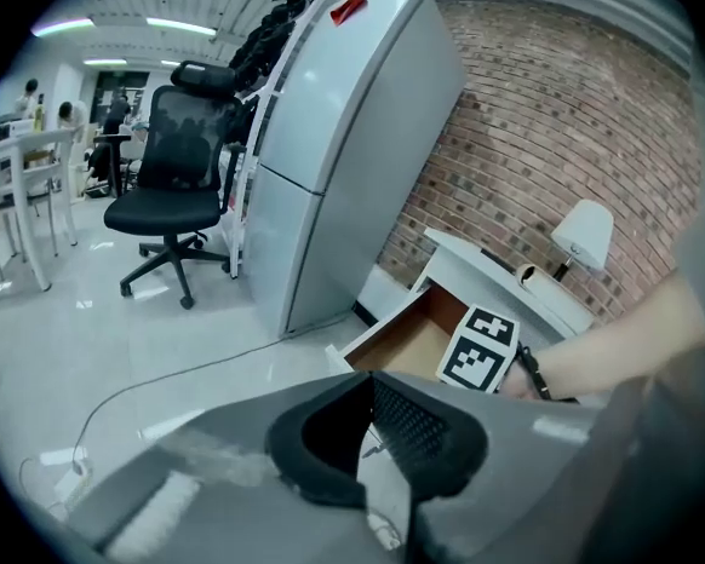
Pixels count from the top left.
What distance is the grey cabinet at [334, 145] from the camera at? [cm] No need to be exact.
43 cm
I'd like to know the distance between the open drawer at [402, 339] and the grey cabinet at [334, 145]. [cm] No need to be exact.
55 cm
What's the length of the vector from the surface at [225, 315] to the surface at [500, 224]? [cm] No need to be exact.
136 cm
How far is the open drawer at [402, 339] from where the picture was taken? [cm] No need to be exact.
43 cm
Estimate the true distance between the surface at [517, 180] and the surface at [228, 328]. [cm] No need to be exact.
147 cm
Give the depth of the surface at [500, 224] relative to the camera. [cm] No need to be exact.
64 cm
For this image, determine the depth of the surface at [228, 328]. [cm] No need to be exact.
78 cm
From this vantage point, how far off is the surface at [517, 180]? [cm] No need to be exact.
55 cm
